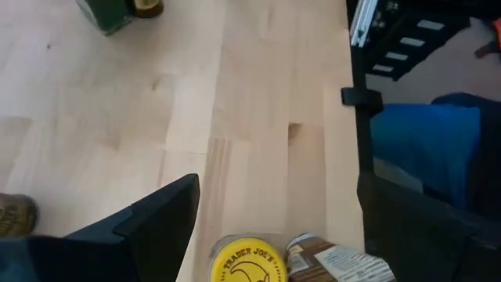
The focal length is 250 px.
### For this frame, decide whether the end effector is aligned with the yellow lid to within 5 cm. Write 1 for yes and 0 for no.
0

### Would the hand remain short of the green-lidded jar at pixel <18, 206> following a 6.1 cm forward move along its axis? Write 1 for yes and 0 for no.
1

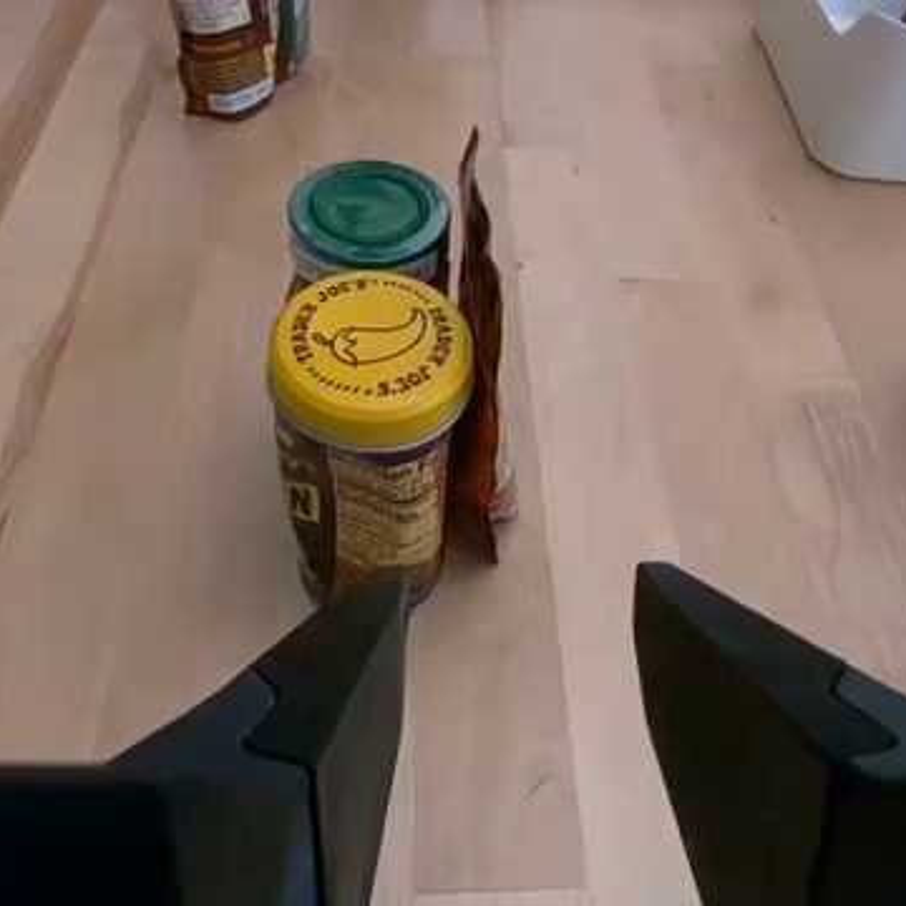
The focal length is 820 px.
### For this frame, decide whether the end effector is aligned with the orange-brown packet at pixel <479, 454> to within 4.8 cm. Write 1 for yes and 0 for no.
1

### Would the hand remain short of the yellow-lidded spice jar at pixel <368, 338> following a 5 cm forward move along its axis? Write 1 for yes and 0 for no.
1

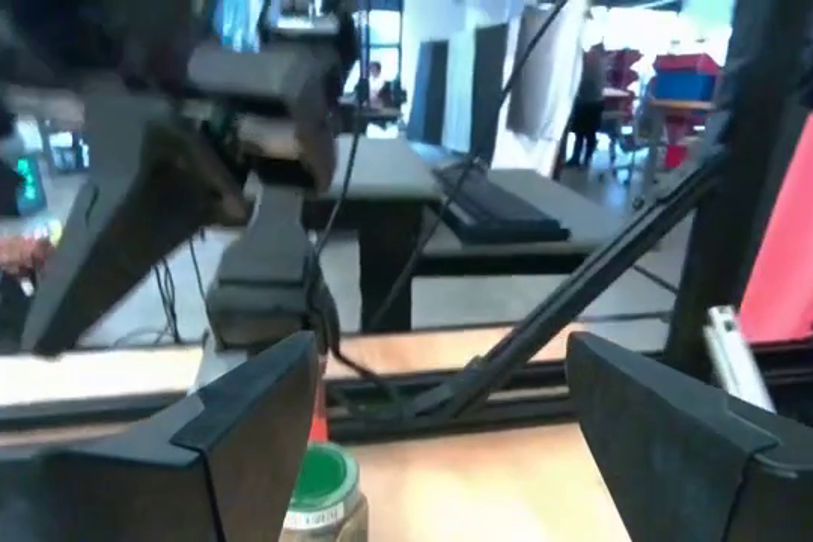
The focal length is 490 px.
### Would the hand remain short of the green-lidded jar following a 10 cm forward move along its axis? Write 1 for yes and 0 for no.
0

